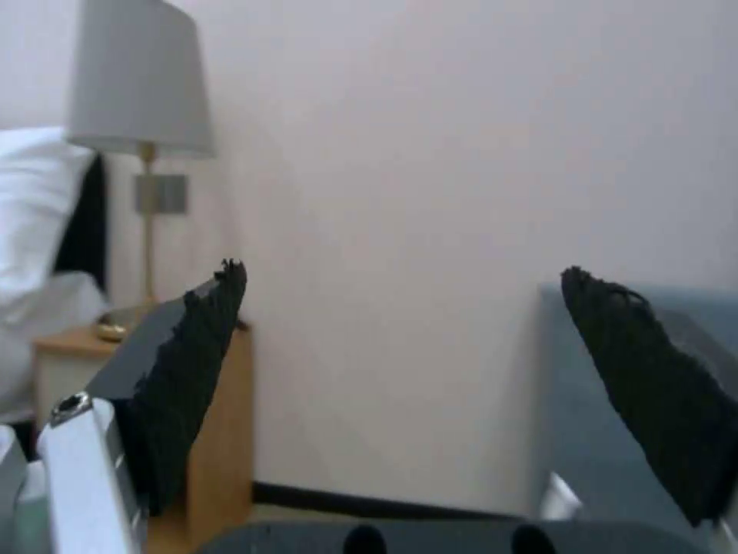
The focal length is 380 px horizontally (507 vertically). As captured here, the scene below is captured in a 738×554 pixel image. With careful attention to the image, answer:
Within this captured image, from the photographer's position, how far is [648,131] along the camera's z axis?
97.5 centimetres

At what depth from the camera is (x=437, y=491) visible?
110.6 cm

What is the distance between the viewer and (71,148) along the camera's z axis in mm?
1092

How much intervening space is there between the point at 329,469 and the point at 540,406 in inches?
24.56

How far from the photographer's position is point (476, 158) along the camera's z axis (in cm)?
103.8

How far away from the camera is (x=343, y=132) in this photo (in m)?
1.080

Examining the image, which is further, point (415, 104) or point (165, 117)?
point (415, 104)

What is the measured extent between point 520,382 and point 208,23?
3.941ft

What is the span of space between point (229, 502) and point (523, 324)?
0.893 m

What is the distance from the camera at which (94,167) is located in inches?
44.90

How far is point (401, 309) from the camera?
1091 millimetres

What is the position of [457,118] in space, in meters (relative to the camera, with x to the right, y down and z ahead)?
(0.246, -0.334, 1.036)

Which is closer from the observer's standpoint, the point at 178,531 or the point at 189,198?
the point at 178,531

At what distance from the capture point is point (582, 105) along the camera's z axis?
99.1 centimetres

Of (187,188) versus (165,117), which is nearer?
(165,117)

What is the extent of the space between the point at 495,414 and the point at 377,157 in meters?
0.650

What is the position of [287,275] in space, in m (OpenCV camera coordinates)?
(-0.246, -0.006, 1.130)

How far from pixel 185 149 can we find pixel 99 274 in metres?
0.524

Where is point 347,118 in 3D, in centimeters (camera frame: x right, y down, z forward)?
(-6.4, -34.5, 107.6)

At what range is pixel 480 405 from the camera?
42.43 inches

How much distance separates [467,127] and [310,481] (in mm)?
913
